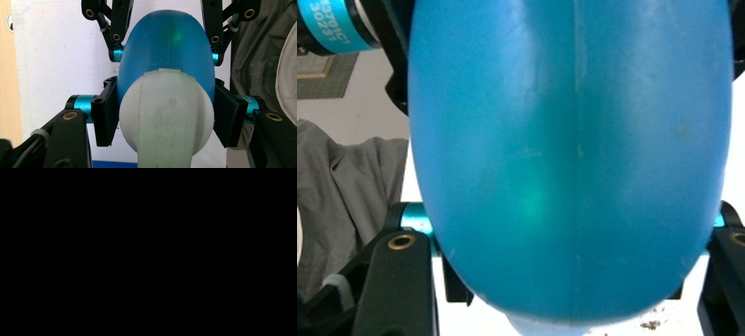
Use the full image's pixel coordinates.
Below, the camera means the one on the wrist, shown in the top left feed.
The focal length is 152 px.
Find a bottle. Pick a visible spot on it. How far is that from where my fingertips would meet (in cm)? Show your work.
Where the fingertips would meet: pixel (162, 92), depth ≈ 11.2 cm
Bottle: pixel (167, 52), depth ≈ 7.1 cm
Forward = object depth − fingertip depth = 7.1 − 11.2 = -4.1 cm
Right of the fingertips ≈ -0.1 cm
Down from the fingertips ≈ -2.1 cm
Straight-line distance = √(forward² + right² + down²) = √((-4.1)² + (-0.1)² + (-2.1)²) = 4.6 cm
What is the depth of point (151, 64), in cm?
7.1
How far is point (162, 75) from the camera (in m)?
0.062
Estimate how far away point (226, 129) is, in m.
0.079
